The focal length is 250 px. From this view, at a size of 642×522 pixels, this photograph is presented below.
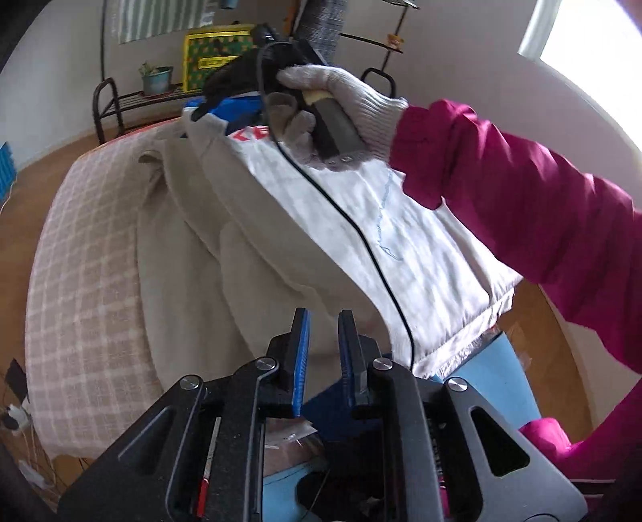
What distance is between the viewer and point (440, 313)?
1.029 feet

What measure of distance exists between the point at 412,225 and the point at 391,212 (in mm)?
44

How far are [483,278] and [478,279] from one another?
1.4 centimetres

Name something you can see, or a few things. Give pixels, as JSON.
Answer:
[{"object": "magenta sleeve", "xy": [521, 209]}]

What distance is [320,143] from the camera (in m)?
0.207

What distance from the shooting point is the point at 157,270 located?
0.869 ft

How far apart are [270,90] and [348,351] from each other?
241 mm

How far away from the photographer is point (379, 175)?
18.66 inches

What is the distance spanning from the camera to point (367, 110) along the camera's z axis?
0.617 ft

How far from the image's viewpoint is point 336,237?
353 mm

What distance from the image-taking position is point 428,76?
1140 millimetres

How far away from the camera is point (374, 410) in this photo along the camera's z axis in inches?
2.47

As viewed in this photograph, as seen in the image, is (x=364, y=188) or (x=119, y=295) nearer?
(x=119, y=295)

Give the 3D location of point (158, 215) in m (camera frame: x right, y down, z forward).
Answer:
(-0.241, -0.060, 0.309)

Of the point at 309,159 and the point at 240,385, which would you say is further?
the point at 309,159

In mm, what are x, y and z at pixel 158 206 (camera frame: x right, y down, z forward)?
(-249, -77, 318)

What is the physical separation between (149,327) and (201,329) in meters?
0.066

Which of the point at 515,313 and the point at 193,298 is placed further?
the point at 515,313
